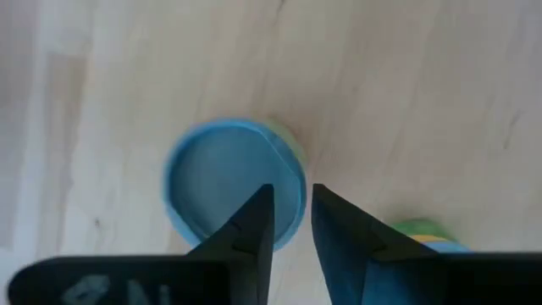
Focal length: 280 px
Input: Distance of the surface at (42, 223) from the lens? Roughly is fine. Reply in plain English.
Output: It's 238 millimeters away.
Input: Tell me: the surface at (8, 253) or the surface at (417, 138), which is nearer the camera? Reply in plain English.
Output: It's the surface at (417, 138).
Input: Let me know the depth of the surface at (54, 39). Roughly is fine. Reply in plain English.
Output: Maybe 212 millimeters.
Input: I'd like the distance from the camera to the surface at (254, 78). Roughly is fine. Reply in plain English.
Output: 188 millimeters from the camera.
